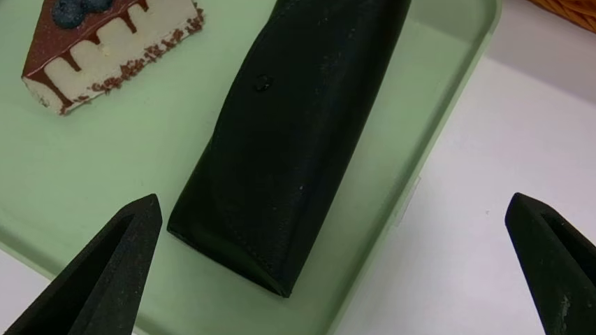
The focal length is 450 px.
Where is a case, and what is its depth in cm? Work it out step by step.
Pixel: (289, 135)
Edge pixels: (233, 81), (358, 140)
Apparent size = sqrt((358 - 233)**2 + (140 - 81)**2) = 138 px
True size ~ 6.8 cm
Distance from the camera = focal length * true size / apparent size = 450 * 6.8 / 138 = 22.2 cm
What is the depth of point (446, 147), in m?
0.25
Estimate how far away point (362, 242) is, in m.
0.23
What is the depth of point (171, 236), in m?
0.23
